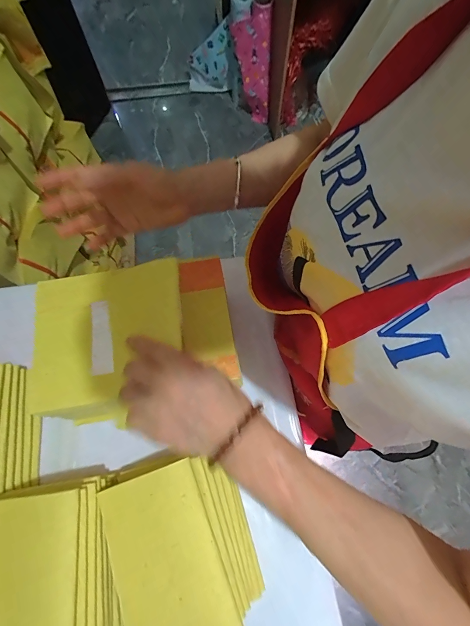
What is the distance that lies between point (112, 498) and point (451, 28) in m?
0.448

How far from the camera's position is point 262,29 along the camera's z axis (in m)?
1.549

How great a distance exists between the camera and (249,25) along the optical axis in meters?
1.522

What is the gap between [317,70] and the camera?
1.595 meters

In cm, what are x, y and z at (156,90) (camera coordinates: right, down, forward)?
(-52.4, -148.3, 204.2)

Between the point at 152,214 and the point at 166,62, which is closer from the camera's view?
the point at 152,214

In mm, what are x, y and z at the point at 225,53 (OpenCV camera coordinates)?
(-54, -1505, 1776)

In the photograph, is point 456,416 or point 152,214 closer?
point 456,416

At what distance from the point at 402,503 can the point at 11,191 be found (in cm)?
158.7

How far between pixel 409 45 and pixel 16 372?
1.646ft

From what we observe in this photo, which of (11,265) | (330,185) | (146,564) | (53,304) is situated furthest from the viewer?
(11,265)

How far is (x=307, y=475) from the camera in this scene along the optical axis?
0.225 metres

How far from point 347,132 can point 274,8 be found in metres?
1.916

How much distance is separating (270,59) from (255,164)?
1733 millimetres

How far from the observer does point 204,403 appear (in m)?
0.232

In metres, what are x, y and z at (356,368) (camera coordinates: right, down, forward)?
(0.078, 0.035, 0.196)

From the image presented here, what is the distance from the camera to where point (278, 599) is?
388 millimetres

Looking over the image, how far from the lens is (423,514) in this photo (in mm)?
1170

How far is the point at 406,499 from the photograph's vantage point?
1193 millimetres

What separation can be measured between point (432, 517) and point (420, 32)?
1.505m

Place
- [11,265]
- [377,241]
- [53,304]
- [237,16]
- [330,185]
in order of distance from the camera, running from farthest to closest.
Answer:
1. [237,16]
2. [11,265]
3. [53,304]
4. [330,185]
5. [377,241]

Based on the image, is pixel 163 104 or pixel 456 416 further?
pixel 163 104

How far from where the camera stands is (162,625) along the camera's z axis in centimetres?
28.7
